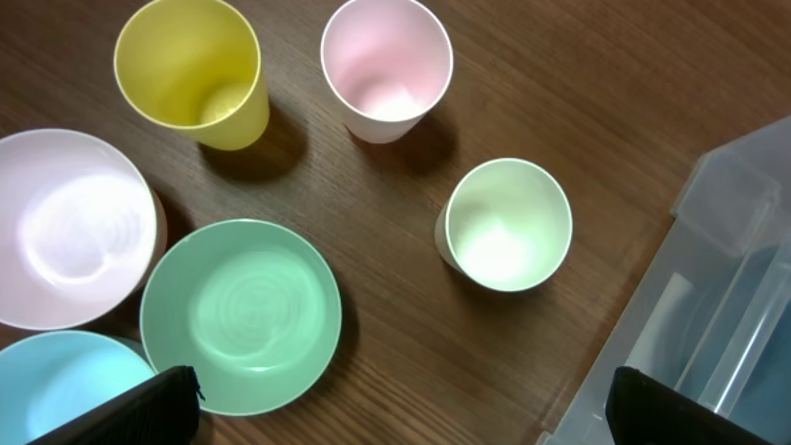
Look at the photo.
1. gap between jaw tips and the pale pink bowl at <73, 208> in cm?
31.0 centimetres
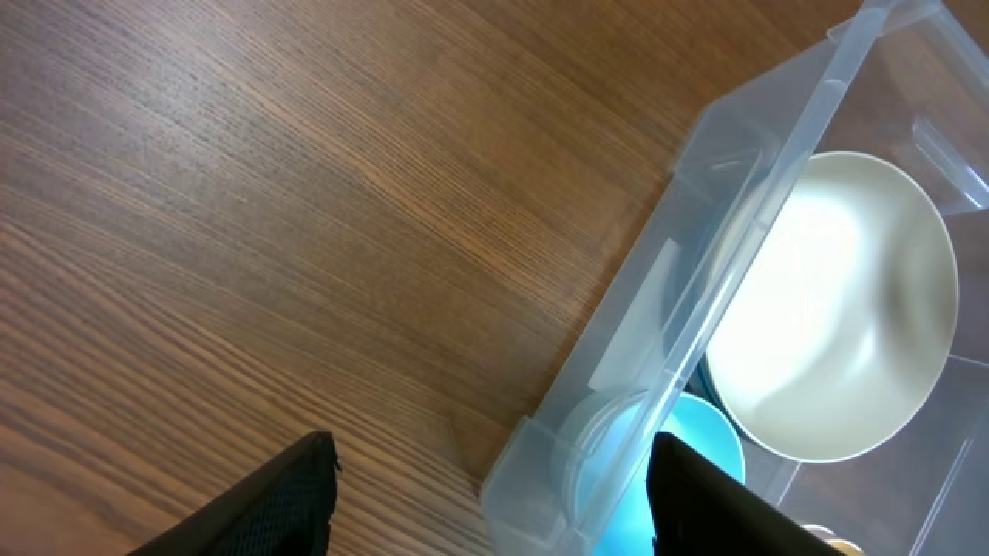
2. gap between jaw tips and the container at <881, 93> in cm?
33.6 centimetres
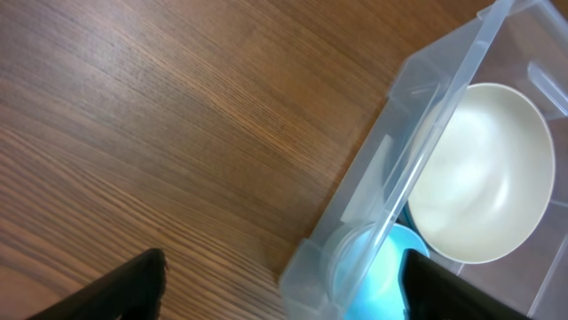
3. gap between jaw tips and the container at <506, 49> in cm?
33.6 centimetres
